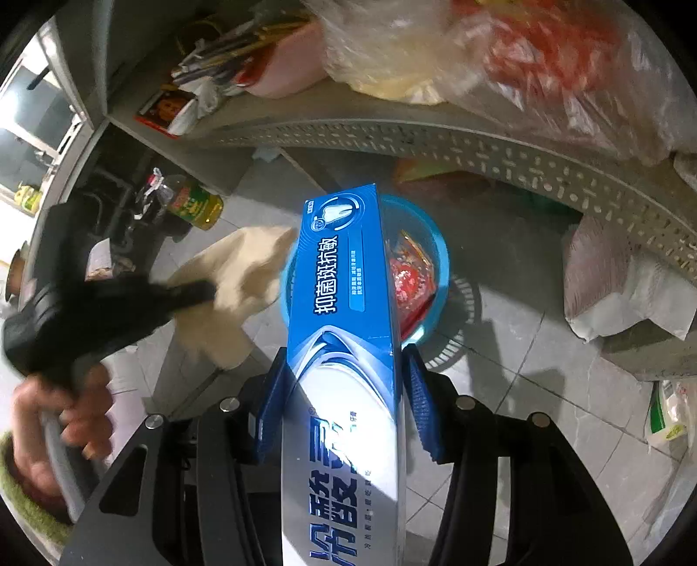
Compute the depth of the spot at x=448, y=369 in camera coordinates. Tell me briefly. 45.5cm from the camera.
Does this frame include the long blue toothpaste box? yes
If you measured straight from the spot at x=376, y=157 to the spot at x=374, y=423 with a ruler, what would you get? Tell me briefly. roughly 71.6cm
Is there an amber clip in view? no
